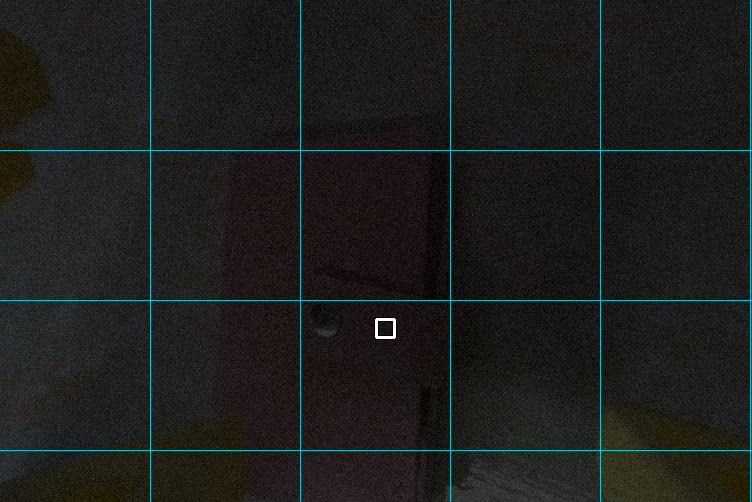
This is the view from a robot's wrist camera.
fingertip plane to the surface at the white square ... 0.05 meters
